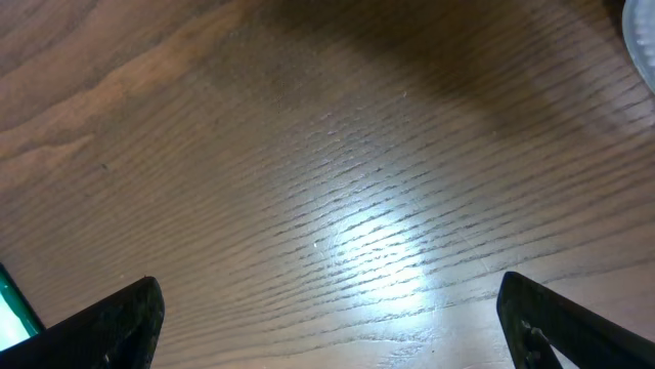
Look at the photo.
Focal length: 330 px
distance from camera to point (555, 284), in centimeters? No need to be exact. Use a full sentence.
The distance between the lens and point (555, 284) is 15 centimeters.
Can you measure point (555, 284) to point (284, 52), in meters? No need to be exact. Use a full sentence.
The distance of point (555, 284) from point (284, 52) is about 0.16 meters.
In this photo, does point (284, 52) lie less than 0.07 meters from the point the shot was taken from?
no
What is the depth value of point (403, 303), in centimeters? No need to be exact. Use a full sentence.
Point (403, 303) is at a depth of 17 centimeters.
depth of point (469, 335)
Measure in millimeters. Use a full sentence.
Measured from the camera, point (469, 335) is 171 millimeters away.
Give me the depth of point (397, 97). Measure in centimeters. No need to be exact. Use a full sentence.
Point (397, 97) appears at a camera distance of 14 centimeters.
